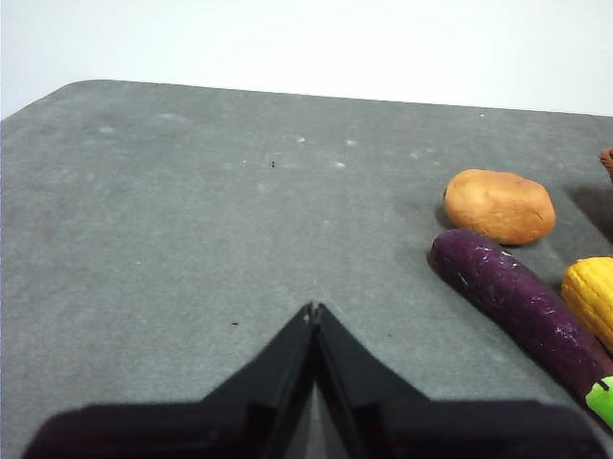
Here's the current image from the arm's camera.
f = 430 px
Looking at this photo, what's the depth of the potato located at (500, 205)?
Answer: 35.4 centimeters
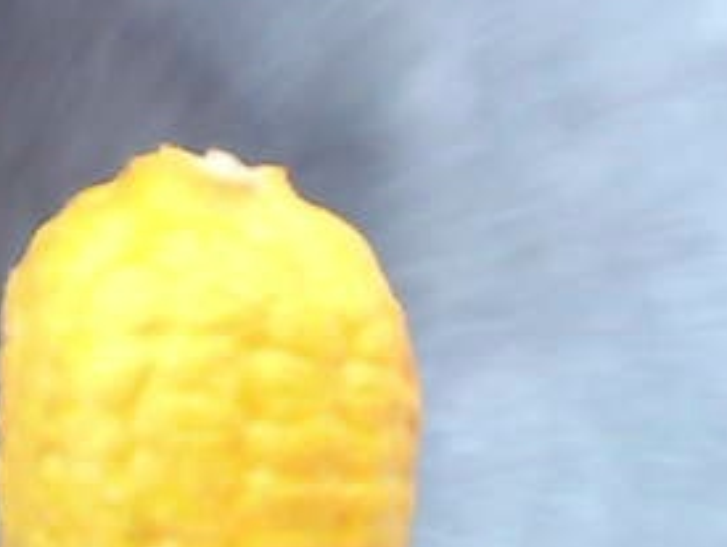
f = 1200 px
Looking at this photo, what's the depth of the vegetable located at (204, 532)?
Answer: 10.9 centimeters
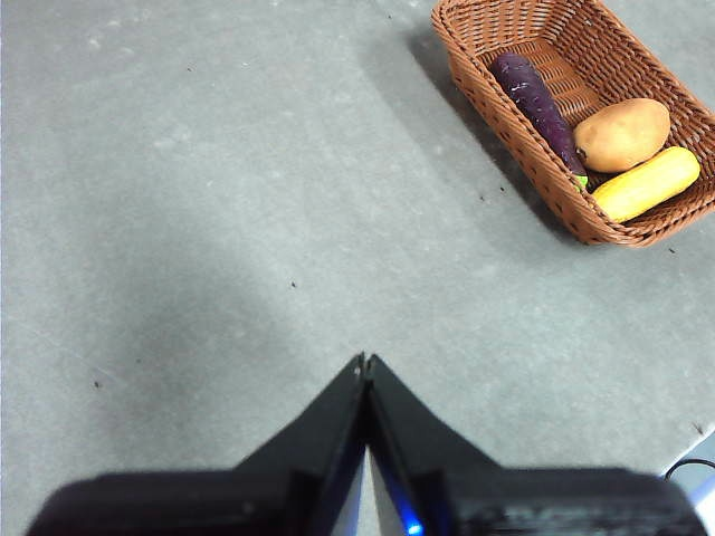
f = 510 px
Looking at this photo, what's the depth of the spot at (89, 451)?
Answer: 31.5 centimeters
